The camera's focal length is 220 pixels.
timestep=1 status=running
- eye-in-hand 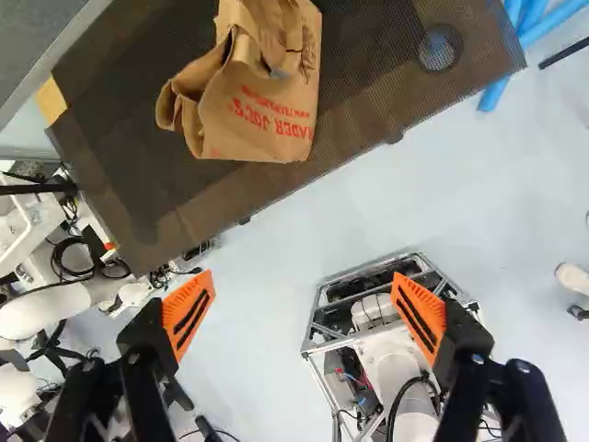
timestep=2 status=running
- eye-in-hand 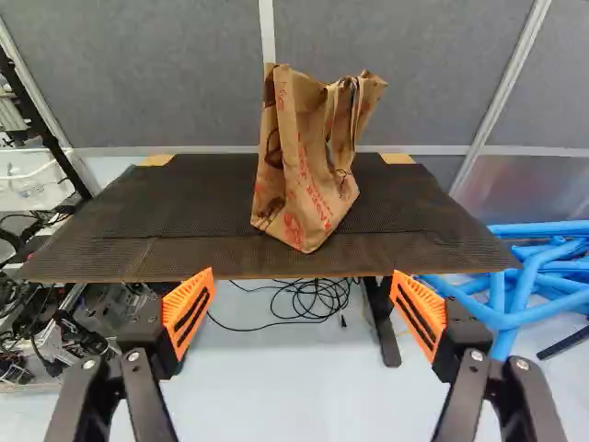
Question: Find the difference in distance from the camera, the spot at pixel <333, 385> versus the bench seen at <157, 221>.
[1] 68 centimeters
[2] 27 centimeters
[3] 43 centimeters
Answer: 2

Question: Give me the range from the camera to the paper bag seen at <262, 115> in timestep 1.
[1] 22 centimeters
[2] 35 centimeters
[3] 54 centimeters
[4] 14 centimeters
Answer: 2

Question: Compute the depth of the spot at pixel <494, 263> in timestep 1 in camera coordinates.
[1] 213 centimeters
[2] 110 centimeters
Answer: 2

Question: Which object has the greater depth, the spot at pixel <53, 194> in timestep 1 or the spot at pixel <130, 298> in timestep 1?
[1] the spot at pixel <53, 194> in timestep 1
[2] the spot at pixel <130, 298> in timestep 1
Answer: 2

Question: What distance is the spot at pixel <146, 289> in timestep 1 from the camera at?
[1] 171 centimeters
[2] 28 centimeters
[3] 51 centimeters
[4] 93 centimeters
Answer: 4

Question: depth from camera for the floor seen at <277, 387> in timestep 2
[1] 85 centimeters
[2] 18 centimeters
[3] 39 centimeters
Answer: 1

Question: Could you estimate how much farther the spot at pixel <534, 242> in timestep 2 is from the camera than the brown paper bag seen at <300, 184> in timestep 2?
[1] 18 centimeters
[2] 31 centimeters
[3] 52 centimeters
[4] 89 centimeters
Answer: 4

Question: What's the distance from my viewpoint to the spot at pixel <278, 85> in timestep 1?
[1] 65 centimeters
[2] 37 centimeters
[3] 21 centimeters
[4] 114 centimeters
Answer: 2

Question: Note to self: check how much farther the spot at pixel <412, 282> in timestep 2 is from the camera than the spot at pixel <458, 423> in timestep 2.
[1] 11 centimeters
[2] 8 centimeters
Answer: 2

